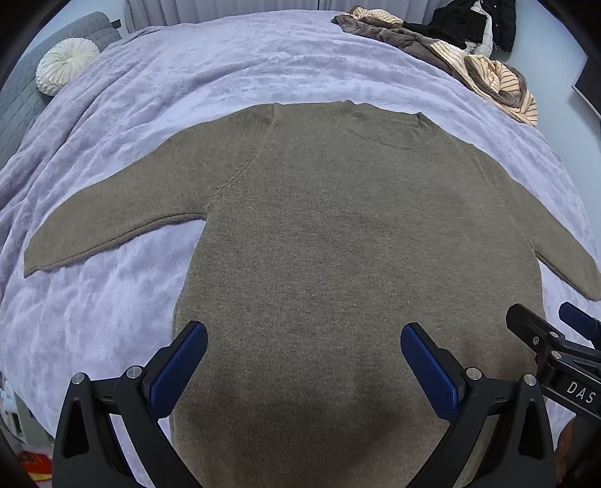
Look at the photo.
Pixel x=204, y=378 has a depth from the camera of 0.150 meters.
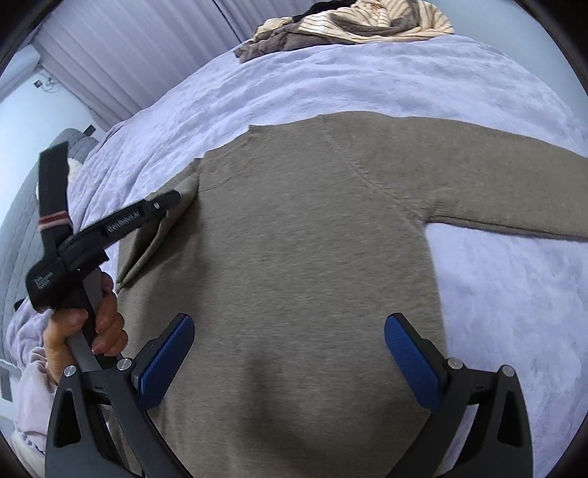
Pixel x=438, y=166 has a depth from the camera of 0.158 meters.
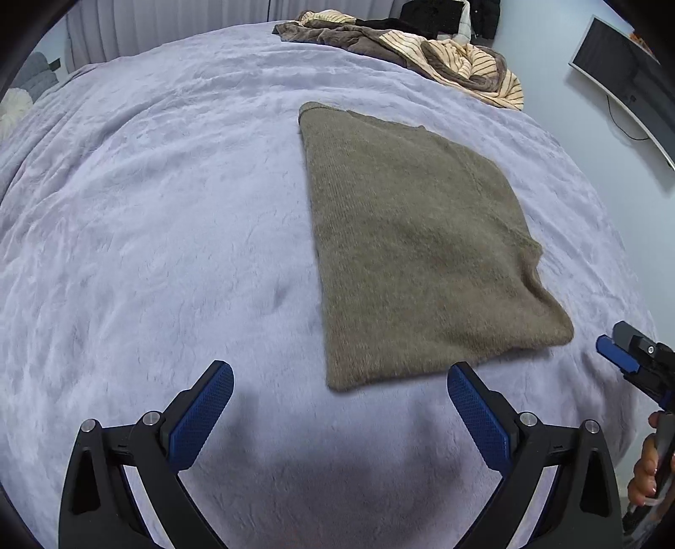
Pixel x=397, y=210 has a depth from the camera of 0.165 meters.
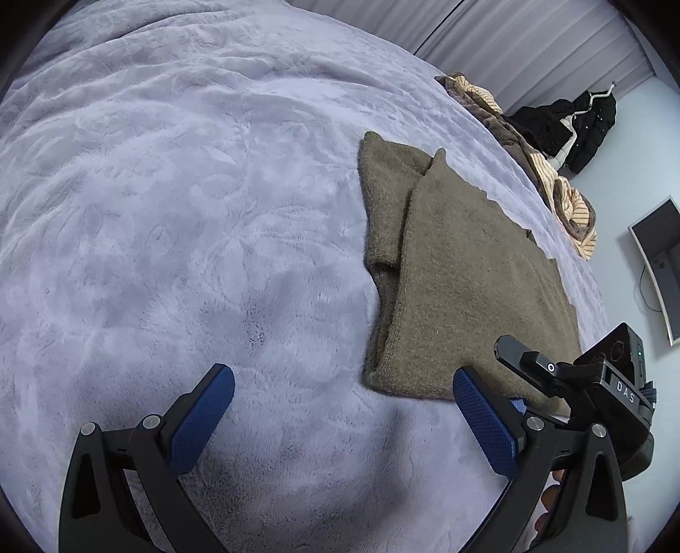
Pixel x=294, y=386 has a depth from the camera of 0.115 meters.
